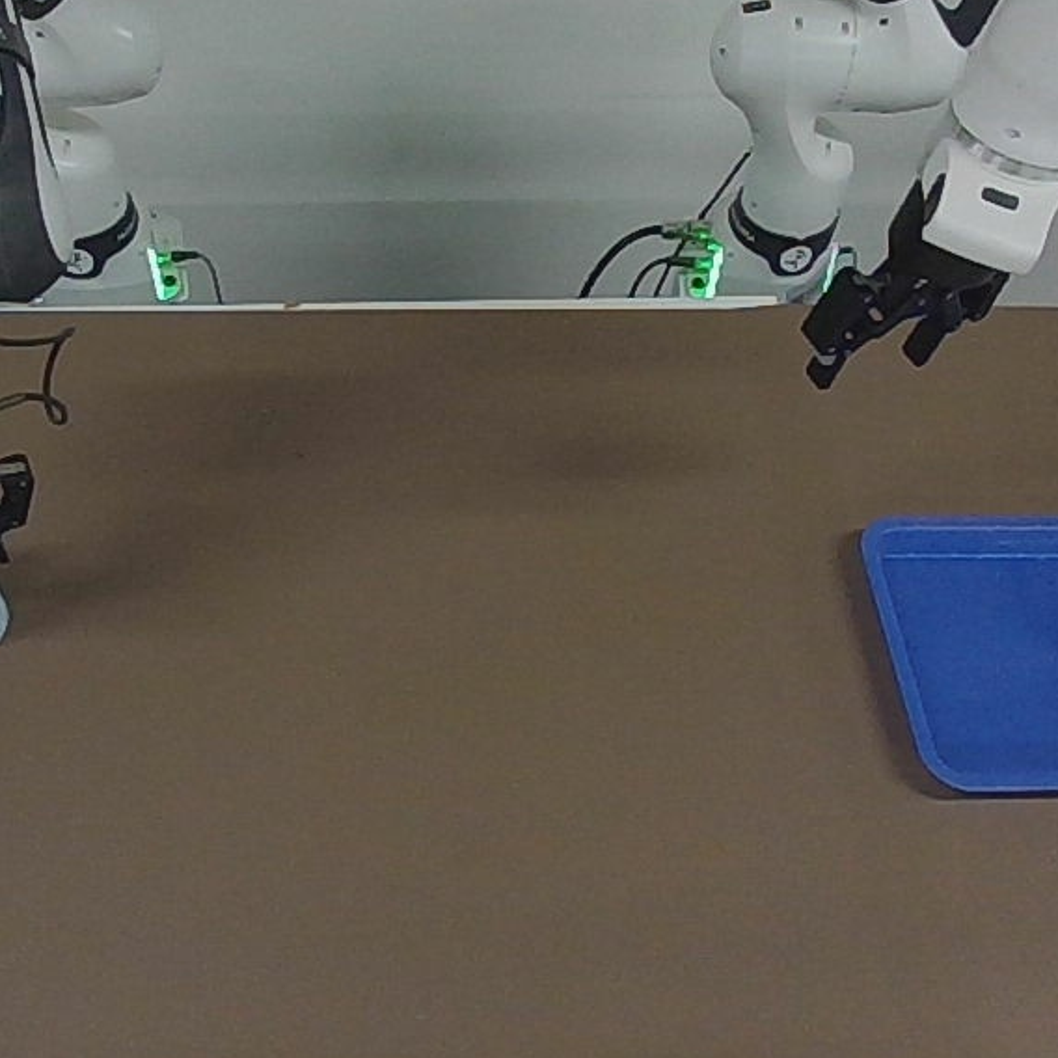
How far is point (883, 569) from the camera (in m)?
1.040
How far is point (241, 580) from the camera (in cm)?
104.4
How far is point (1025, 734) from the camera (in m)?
0.961
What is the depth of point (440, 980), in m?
0.843
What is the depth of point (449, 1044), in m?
0.819
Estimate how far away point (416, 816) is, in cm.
91.7
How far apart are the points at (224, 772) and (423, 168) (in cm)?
121.6
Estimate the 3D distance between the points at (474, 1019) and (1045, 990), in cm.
42.2
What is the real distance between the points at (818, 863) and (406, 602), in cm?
40.5
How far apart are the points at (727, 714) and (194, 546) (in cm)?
50.3
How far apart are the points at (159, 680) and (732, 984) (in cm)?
52.1
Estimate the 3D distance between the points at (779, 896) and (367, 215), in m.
1.374
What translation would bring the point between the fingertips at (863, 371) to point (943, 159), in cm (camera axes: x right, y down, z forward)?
-1.6, -10.2, -17.4
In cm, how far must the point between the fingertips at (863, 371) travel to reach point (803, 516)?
26.5
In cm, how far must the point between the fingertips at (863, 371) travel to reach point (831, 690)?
29.0
